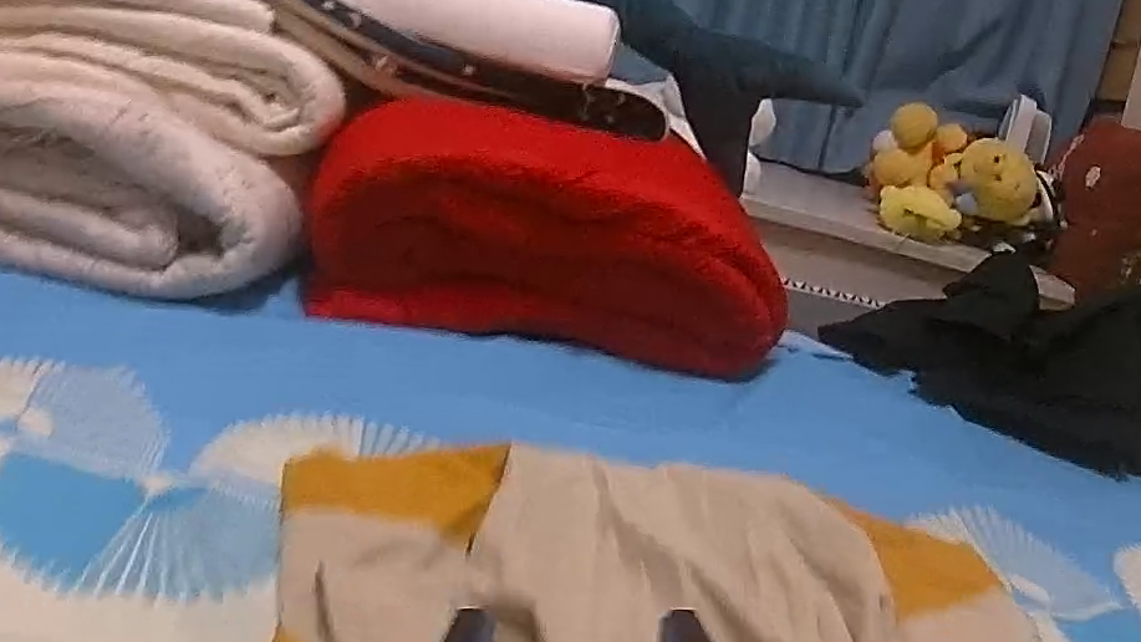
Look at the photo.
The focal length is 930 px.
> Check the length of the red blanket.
It's about 0.554 metres long.
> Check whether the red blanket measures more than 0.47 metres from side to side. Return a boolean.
false
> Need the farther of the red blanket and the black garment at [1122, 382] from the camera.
Probably the black garment.
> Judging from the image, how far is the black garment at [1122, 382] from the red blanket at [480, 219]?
Looks like 0.933 metres.
